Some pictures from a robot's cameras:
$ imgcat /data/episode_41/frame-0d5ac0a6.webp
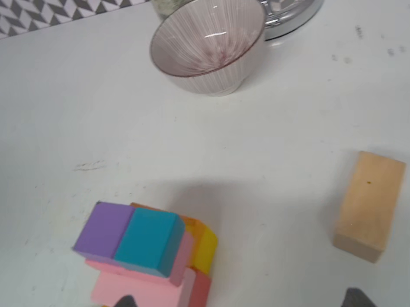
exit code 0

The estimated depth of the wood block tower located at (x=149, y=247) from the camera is 15.5cm.
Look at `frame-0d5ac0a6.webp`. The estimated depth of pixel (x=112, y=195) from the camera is 28.3cm.
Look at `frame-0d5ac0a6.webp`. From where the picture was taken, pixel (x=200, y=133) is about 28.7cm away.
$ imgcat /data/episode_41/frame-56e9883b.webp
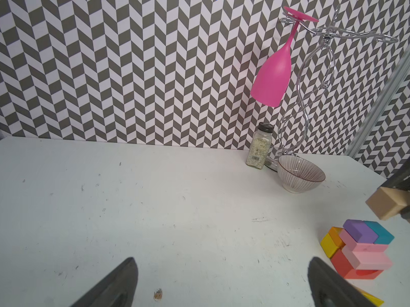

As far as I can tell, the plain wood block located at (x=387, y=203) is 19.8cm from the camera.
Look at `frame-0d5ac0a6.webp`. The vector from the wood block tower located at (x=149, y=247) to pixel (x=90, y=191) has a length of 16.3cm.
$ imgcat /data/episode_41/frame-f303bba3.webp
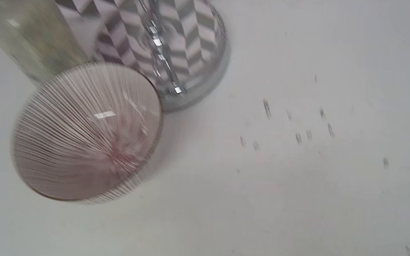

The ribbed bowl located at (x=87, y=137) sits 26.6cm from the camera.
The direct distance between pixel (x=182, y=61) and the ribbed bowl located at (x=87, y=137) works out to 11.6cm.
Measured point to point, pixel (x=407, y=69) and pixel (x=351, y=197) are 15.0cm apart.
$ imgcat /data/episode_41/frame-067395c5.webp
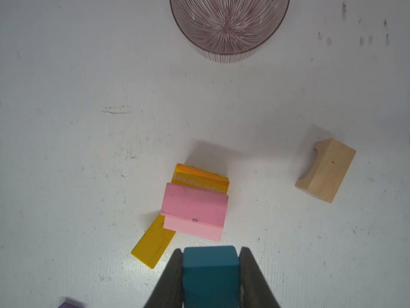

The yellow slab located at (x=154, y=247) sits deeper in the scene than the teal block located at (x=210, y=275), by 10.7cm.
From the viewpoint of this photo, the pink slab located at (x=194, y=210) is 14.9cm away.
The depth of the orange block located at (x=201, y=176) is 17.2cm.
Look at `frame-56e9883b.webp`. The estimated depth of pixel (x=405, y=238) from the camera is 32.5cm.
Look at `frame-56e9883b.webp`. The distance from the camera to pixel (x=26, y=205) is 28.4cm.
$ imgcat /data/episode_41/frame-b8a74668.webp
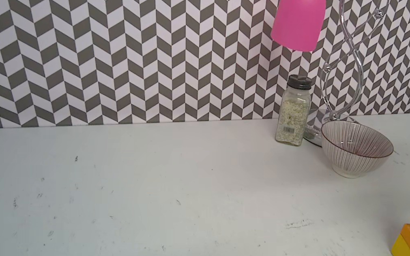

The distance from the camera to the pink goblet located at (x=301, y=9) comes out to 41.2cm.
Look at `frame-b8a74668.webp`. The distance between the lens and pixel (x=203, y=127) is 53.7cm.
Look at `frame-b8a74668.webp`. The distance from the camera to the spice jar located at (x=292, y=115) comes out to 46.5cm.
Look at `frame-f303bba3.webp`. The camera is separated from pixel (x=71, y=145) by 25.7cm.
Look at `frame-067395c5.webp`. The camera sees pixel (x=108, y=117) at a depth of 22.7cm.
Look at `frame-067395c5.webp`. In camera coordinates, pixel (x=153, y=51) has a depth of 23.0cm.
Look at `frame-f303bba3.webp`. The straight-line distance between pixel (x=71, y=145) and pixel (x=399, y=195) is 28.1cm.
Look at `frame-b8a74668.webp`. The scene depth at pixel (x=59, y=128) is 51.3cm.
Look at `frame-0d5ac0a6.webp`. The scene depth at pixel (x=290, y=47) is 30.9cm.
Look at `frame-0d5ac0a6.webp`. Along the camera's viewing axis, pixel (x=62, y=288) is 25.1cm out.
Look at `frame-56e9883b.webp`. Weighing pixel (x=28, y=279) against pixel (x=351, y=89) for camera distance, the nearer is pixel (x=28, y=279).
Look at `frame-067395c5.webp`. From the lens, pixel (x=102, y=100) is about 23.0cm away.
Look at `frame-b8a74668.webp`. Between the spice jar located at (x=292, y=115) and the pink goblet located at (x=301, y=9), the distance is 16.3cm.
